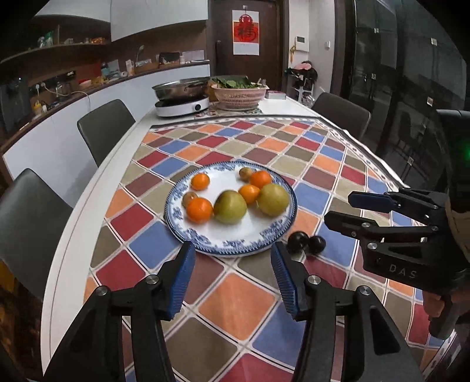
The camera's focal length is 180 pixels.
Tell me if the blue-and-white plate at (235, 245) is wider than 30 cm.

No

When you look at this picture and think about how far things are from the camera, which would you say is nearer, the blue-and-white plate at (235, 245) or the steel pot at (180, 91)?

blue-and-white plate

How far are the blue-and-white plate at (235, 245) and the steel pot at (180, 91) from each other? I need it in centimetres.

64.7

